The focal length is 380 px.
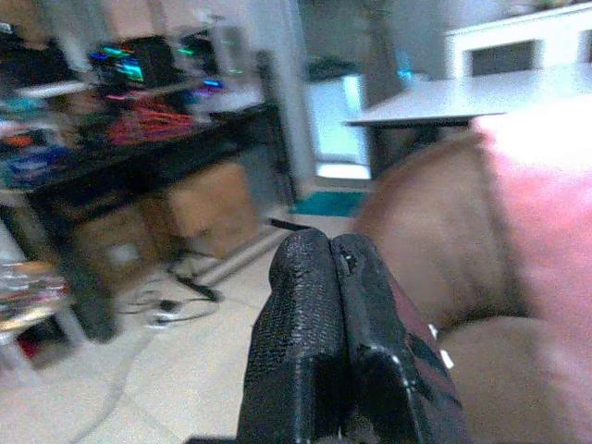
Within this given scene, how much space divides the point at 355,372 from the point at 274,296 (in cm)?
2.0

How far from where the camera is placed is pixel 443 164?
783 mm

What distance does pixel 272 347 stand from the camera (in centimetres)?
6.1

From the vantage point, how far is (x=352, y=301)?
0.217 ft

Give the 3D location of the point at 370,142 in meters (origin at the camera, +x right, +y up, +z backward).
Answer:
(0.215, 0.245, -1.181)

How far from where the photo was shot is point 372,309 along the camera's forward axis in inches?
2.50

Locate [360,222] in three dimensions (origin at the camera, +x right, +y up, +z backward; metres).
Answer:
(0.115, -0.003, -0.739)

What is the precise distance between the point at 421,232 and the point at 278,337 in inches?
27.52

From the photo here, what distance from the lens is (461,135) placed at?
2.760 feet

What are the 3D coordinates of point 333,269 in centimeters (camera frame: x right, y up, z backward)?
(0.6, -1.0, -7.5)

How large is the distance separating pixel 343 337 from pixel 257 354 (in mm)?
15

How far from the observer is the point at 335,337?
0.061 metres

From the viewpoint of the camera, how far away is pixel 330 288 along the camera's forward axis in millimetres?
69

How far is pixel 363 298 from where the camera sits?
0.066m

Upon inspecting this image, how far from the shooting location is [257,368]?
2.44 inches
